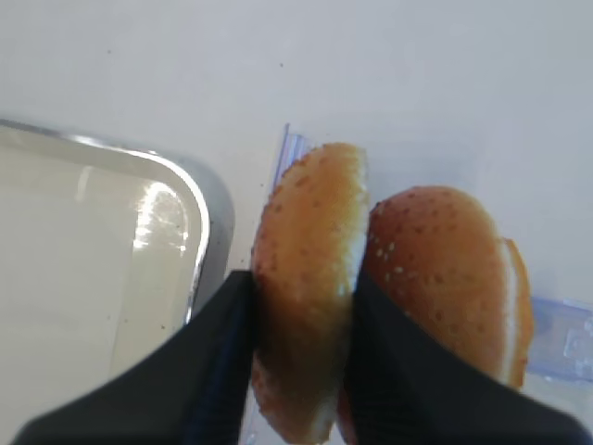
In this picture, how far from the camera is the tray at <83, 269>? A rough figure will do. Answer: 19 cm
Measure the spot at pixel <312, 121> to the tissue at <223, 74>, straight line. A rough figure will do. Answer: tissue not visible
